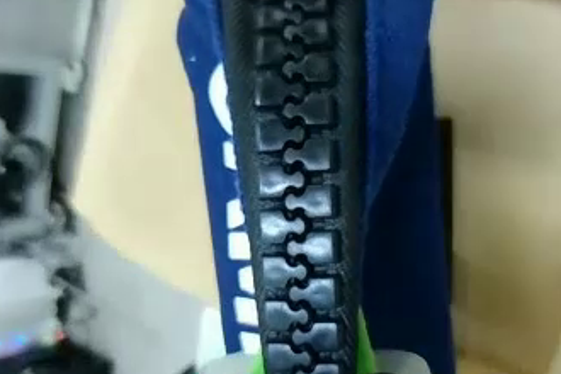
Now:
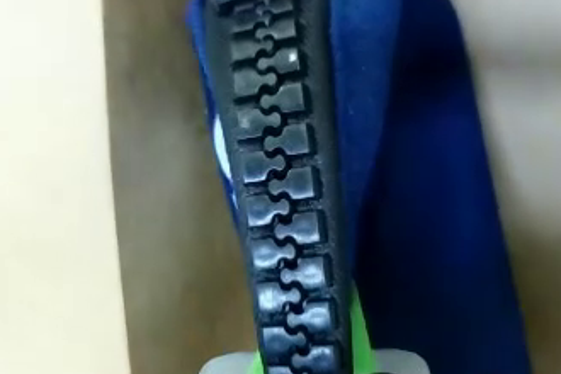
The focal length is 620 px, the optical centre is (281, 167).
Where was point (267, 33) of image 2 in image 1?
moved
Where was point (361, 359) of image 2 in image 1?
on the gripper
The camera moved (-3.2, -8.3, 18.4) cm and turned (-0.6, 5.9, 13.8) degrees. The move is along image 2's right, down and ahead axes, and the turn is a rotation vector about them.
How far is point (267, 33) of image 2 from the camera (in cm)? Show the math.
Same point in image 1: it moved, so can't triangulate
Estimated depth ≈ 10.0 cm
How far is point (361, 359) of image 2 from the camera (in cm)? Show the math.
Same point in image 1: it moves with the camera, so can't triangulate
Estimated depth ≈ 11.3 cm
